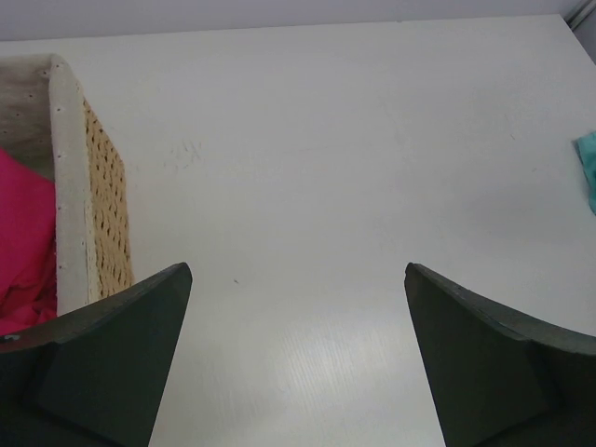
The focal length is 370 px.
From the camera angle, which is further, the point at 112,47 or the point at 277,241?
the point at 112,47

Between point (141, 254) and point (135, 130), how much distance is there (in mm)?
186

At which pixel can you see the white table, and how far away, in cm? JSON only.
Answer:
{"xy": [354, 140], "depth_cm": 56.6}

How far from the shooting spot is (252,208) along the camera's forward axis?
495 mm

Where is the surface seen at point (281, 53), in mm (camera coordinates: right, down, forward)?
(-31, -296, 612)

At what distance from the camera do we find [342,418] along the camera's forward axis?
41.5 centimetres

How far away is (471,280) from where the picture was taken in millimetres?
507

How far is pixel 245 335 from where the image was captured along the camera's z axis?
1.416 ft

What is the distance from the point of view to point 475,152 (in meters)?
0.60

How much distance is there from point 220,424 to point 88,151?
12.26 inches

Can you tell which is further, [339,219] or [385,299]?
[339,219]

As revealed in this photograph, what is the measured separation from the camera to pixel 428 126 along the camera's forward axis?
0.60m

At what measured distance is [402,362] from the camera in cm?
44.9

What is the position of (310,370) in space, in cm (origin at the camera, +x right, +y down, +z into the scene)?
(1.2, 16.5, 42.8)

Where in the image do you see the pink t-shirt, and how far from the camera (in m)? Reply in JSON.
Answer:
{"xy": [23, 242], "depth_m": 0.276}

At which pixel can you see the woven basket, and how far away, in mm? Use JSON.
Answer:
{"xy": [103, 206], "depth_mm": 370}

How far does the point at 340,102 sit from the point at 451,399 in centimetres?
54.7

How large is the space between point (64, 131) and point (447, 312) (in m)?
0.32

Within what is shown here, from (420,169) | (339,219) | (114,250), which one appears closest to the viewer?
(114,250)

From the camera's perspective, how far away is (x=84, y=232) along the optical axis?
0.28 m
